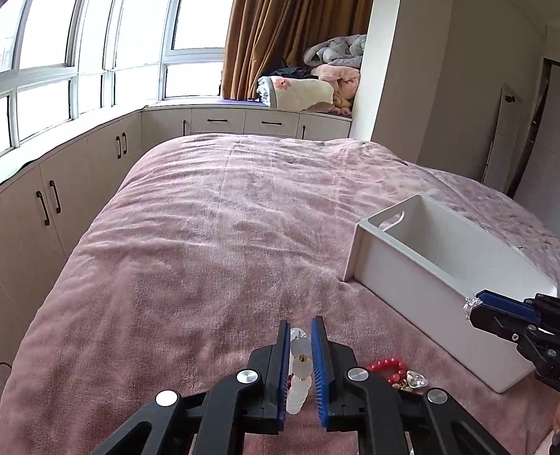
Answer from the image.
Pixel <281, 131> is how far from the camera in metres? Roughly is fine. Answer in JSON. -> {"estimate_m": 1.7}
Which of pixel <428, 115> and the pink bedspread at <217, 232> is at the front, depth-wise? Answer in JSON. -> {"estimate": "pink bedspread at <217, 232>"}
More than 0.32 m between the camera and the white box at <441, 291>? Answer in JSON. -> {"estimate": false}
Is distance camera to pixel <101, 165> smaller than 0.5 m? Answer in JSON. -> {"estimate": false}
Please tell me the depth of pixel <238, 109> as seen from the camera. [metres] Roughly is fine. Answer in JSON. -> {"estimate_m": 1.6}
